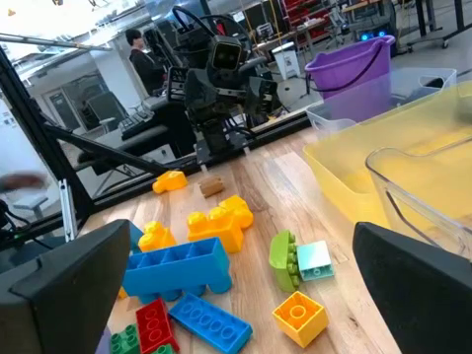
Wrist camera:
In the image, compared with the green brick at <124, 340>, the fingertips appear higher.
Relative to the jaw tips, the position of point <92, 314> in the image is lower.
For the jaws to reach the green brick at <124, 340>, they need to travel 10 cm left, 21 cm down and 15 cm forward.
